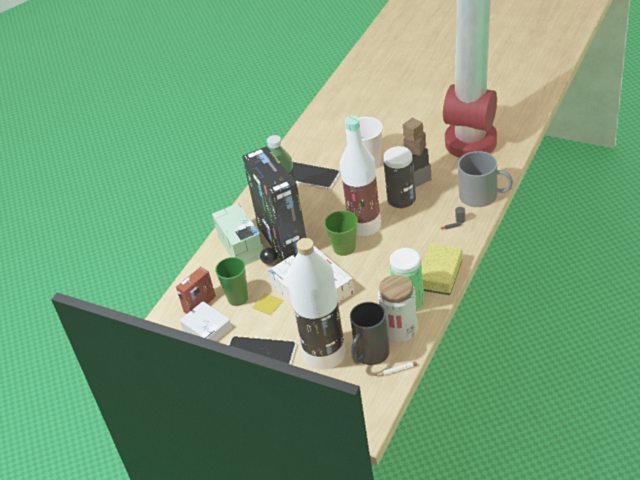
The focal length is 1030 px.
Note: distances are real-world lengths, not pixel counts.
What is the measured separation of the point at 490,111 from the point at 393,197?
12.47 inches

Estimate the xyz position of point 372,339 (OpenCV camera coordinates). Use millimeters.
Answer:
(103, 195, 2005)

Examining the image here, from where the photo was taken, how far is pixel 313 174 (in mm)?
2499

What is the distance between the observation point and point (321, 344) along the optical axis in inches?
79.24

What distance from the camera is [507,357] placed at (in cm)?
294.3

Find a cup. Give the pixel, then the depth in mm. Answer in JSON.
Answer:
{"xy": [342, 232], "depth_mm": 2234}

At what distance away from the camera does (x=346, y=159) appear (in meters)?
2.205

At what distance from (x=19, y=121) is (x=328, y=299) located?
8.329 ft

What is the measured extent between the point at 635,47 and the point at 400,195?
2.016m

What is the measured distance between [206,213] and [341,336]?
1.599m

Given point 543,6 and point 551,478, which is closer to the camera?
point 551,478

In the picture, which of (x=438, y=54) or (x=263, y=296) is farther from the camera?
(x=438, y=54)

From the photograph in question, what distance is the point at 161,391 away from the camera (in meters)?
1.982

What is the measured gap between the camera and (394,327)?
6.754 ft

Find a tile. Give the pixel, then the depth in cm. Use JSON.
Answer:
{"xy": [267, 304], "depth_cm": 221.1}

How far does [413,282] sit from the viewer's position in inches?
82.17

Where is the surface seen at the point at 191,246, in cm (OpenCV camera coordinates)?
(-43.1, 2.2, 344.1)

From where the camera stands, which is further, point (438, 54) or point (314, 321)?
point (438, 54)

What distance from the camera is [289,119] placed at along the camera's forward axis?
3.888 meters
